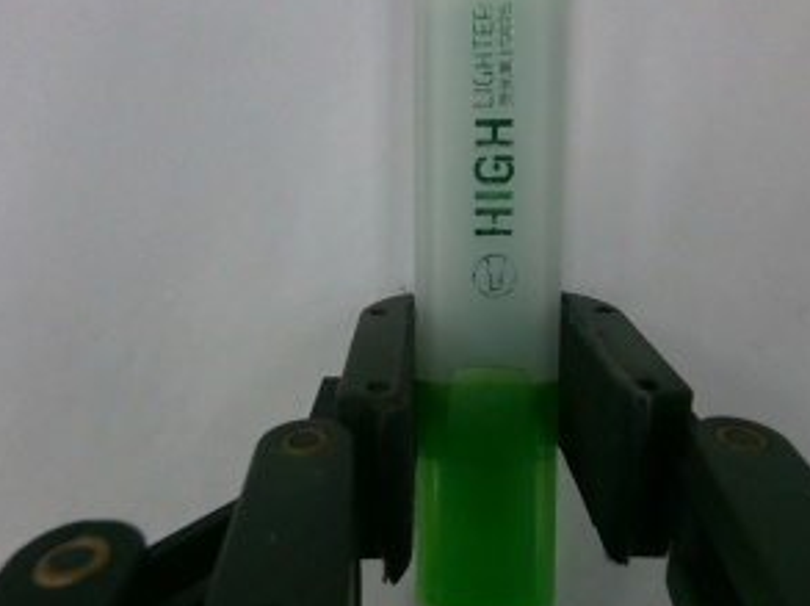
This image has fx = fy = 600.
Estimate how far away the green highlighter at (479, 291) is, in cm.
8.3
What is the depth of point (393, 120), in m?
0.11
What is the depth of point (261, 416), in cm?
11.2
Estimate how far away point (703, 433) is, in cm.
6.7
